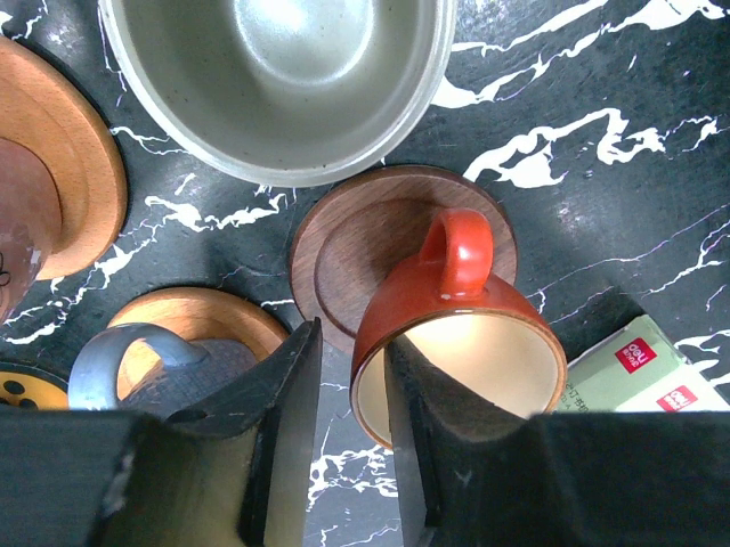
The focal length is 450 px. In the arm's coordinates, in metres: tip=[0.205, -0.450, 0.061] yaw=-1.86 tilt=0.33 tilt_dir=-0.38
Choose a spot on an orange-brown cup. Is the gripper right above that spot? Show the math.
Orange-brown cup: pixel (456, 313)
Spot straight below the gripper: (351, 333)
Error right in the picture: about 0.027 m
Error up in the picture: about 0.026 m
Picture right, in the arm's axes = (cos(yaw), sin(yaw)) = (cos(-1.86), sin(-1.86)) = (-0.285, -0.958)
Picture up, in the arm's axes = (-sin(yaw), cos(yaw)) = (0.958, -0.285)
Move = error right * picture right + error up * picture up = 0.027 * (-0.285, -0.958) + 0.026 * (0.958, -0.285) = (0.017, -0.033) m
Target = tip + move = (0.205, -0.450) + (0.017, -0.033) = (0.222, -0.483) m
Distance to move = sqrt(0.017^2 + (-0.033)^2) = 0.037 m
Lined up (within 0.02 m)? 0.037 >= 0.02, so no
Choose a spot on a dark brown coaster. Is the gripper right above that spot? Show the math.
Dark brown coaster: pixel (365, 239)
Spot straight below the gripper: (351, 333)
Error right in the picture: about 0.006 m
Error up in the picture: about 0.018 m
Picture right, in the arm's axes = (cos(yaw), sin(yaw)) = (cos(-1.86), sin(-1.86)) = (-0.285, -0.958)
Picture up, in the arm's axes = (-sin(yaw), cos(yaw)) = (0.958, -0.285)
Move = error right * picture right + error up * picture up = 0.006 * (-0.285, -0.958) + 0.018 * (0.958, -0.285) = (0.016, -0.011) m
Target = tip + move = (0.205, -0.450) + (0.016, -0.011) = (0.221, -0.461) m
Distance to move = sqrt(0.016^2 + (-0.011)^2) = 0.019 m
Lined up (within 0.02 m)? 0.019 < 0.02, so yes
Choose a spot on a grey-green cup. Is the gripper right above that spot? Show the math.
Grey-green cup: pixel (280, 80)
Spot straight below the gripper: (351, 333)
Error right in the picture: about -0.021 m
Error up in the picture: about 0.074 m
Picture right, in the arm's axes = (cos(yaw), sin(yaw)) = (cos(-1.86), sin(-1.86)) = (-0.285, -0.958)
Picture up, in the arm's axes = (-sin(yaw), cos(yaw)) = (0.958, -0.285)
Move = error right * picture right + error up * picture up = -0.021 * (-0.285, -0.958) + 0.074 * (0.958, -0.285) = (0.077, -0.001) m
Target = tip + move = (0.205, -0.450) + (0.077, -0.001) = (0.282, -0.451) m
Distance to move = sqrt(0.077^2 + (-0.001)^2) = 0.077 m
Lined up (within 0.02 m)? 0.077 >= 0.02, so no
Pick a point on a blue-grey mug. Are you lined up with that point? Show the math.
Blue-grey mug: pixel (98, 362)
Spot straight below the gripper: (351, 333)
Error right in the picture: about -0.067 m
Error up in the picture: about 0.014 m (measured parallel to the ground, though from here the point appears below the landing spot)
Picture right, in the arm's axes = (cos(yaw), sin(yaw)) = (cos(-1.86), sin(-1.86)) = (-0.285, -0.958)
Picture up, in the arm's axes = (-sin(yaw), cos(yaw)) = (0.958, -0.285)
Move = error right * picture right + error up * picture up = -0.067 * (-0.285, -0.958) + 0.014 * (0.958, -0.285) = (0.033, 0.060) m
Target = tip + move = (0.205, -0.450) + (0.033, 0.060) = (0.238, -0.390) m
Distance to move = sqrt(0.033^2 + 0.060^2) = 0.068 m
Lined up (within 0.02 m)? 0.068 >= 0.02, so no
